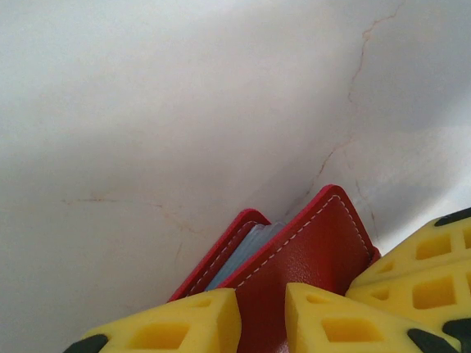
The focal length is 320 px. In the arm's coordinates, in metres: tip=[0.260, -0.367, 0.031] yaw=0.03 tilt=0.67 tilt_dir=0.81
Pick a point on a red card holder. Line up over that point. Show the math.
Red card holder: pixel (324, 248)
Spot straight below the gripper: (256, 298)
Offset right in the picture ≈ 0.022 m
Offset up in the picture ≈ 0.013 m
Picture right, in the arm's axes = (cos(yaw), sin(yaw)) = (cos(0.03), sin(0.03)) = (1.000, 0.030)
Picture up, in the arm's axes = (-sin(yaw), cos(yaw)) = (-0.030, 1.000)
Move = offset right × picture right + offset up × picture up = 0.022 × (1.000, 0.030) + 0.013 × (-0.030, 1.000) = (0.022, 0.014) m
New position = tip + move = (0.260, -0.367) + (0.022, 0.014) = (0.282, -0.353) m
Length of the move = √(0.022² + 0.014²) = 0.026 m
Lined up already (within 0.02 m)? 0.026 ≥ 0.02, so no
